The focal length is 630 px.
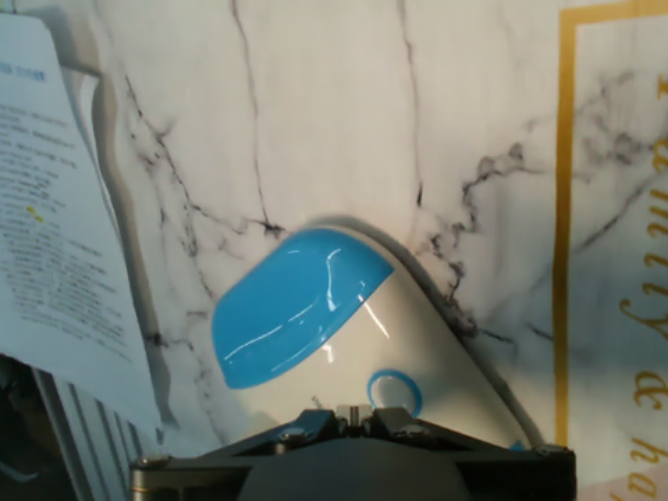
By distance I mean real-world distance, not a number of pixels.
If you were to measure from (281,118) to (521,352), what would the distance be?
15.0 cm

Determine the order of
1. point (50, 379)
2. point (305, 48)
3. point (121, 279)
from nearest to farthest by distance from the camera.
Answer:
point (305, 48)
point (121, 279)
point (50, 379)

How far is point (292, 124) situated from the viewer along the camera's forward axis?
0.290 m

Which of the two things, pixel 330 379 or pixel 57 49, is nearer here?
pixel 330 379

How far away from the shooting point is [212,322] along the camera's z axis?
36.1cm

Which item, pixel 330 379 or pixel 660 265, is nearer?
pixel 660 265

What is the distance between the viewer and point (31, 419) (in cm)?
204.6

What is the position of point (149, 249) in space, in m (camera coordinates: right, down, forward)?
(-0.117, 0.000, 0.407)

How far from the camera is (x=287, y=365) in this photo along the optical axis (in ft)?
1.025

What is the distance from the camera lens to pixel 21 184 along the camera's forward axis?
1.539 ft

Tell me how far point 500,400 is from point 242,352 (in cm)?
13.4

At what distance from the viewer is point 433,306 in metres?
0.279

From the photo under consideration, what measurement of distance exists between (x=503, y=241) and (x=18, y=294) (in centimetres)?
44.2

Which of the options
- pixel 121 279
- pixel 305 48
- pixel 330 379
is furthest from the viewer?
pixel 121 279

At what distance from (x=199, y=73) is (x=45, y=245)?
0.244m

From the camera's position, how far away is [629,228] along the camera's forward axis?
0.708 ft

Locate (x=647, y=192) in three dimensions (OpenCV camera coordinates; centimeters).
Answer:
(10.5, -1.9, 20.7)

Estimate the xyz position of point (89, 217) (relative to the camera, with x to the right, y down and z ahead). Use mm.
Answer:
(-160, -22, 424)

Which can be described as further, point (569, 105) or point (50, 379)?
point (50, 379)

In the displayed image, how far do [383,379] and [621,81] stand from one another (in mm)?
155

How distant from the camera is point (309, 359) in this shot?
30.2 cm

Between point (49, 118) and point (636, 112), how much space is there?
0.346 metres

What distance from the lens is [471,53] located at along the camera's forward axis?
225mm
